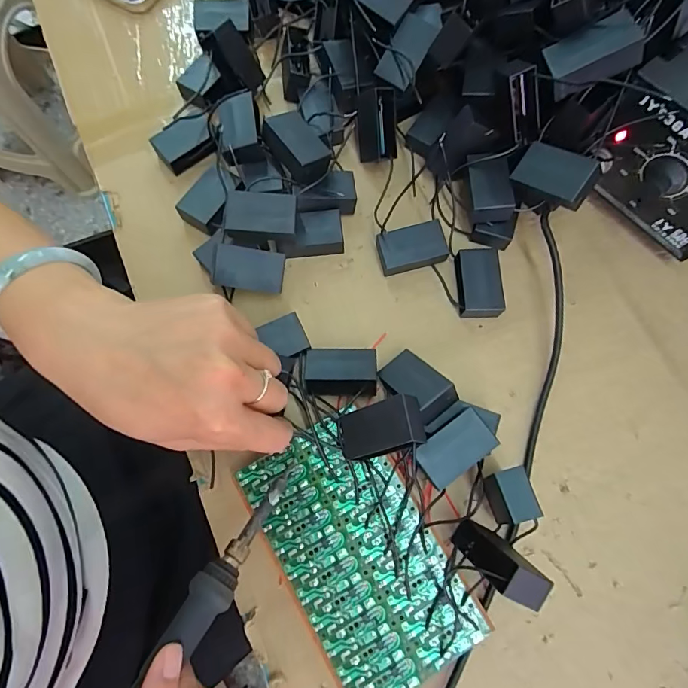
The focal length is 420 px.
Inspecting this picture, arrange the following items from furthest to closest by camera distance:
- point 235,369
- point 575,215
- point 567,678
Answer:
1. point 575,215
2. point 567,678
3. point 235,369

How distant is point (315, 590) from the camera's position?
256mm

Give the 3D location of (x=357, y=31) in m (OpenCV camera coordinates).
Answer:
(0.010, -0.245, 0.330)

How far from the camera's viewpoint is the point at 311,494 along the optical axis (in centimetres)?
27.0

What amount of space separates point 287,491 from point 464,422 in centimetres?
12.1

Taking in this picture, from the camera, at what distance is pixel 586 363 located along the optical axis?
0.306 m

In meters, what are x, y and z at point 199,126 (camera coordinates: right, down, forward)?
(-0.113, -0.170, 0.328)

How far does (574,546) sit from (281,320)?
0.245m

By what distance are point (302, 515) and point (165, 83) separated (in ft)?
1.223

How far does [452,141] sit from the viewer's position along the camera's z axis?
12.53 inches

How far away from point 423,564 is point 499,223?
241 millimetres

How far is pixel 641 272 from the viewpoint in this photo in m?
0.320

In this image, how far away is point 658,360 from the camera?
30.7 cm

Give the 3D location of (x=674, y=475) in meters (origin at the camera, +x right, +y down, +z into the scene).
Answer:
(0.225, 0.089, 0.286)

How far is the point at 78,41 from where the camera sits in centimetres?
37.9

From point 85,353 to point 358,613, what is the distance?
212 mm

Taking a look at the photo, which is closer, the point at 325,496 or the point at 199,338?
the point at 199,338

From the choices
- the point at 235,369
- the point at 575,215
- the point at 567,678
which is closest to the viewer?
the point at 235,369

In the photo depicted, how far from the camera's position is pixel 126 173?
0.344 m

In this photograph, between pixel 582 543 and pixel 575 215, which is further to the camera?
pixel 575 215

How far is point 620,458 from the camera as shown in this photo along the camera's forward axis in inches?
11.33

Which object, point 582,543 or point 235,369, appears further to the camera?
point 582,543

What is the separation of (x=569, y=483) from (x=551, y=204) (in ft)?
0.633
